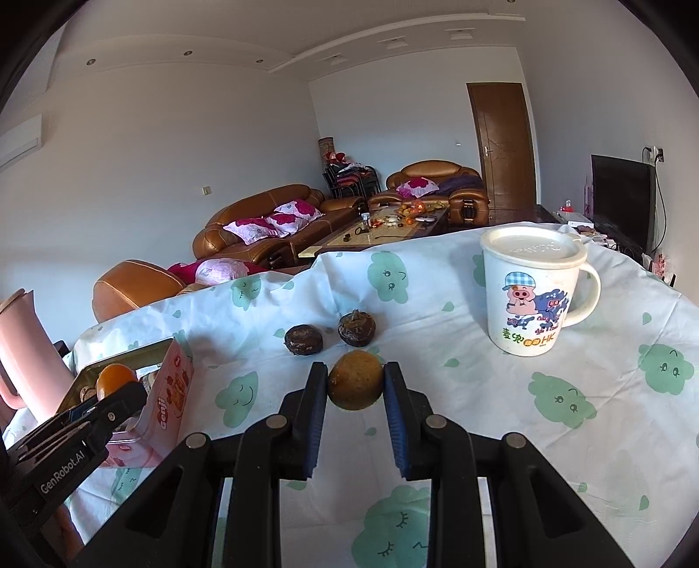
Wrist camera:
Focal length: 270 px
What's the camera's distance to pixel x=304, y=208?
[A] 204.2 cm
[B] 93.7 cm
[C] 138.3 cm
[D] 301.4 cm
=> [D] 301.4 cm
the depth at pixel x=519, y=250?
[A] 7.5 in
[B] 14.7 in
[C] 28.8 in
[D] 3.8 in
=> [A] 7.5 in
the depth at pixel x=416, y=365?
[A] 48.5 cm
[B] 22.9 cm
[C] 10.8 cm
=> [B] 22.9 cm
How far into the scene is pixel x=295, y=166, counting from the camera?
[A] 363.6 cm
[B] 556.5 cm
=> [A] 363.6 cm
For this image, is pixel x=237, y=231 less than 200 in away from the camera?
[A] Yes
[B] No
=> [A] Yes
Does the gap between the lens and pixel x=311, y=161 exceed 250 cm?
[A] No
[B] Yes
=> [B] Yes
